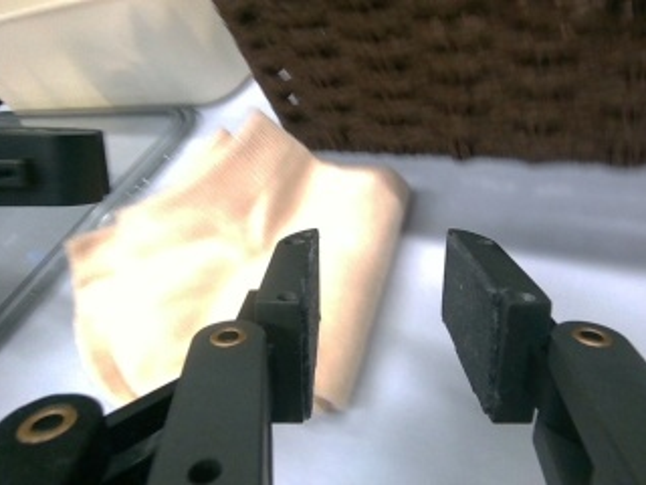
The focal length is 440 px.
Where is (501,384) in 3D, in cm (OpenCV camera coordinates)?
(2.9, 2.3, 7.0)

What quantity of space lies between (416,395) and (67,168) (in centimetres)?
12.5

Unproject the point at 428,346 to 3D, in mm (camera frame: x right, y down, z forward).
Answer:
(31, 30, 127)

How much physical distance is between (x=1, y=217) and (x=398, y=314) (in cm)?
26.6

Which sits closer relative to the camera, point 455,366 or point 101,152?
point 455,366

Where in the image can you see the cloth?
[194, 263]

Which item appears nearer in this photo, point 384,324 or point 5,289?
point 384,324

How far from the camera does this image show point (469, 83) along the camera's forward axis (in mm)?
145

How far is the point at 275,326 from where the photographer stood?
7.2 cm

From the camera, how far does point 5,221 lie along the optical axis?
0.896ft

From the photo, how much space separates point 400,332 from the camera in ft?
0.432

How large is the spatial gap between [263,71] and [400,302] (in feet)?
0.374

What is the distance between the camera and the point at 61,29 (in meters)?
0.277

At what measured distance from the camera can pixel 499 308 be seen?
0.066 m

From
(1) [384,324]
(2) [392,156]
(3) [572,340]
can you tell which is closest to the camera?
(3) [572,340]

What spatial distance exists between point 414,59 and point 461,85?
0.018m

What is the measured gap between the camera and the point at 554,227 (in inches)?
5.37

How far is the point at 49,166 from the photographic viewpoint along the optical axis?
13.8cm
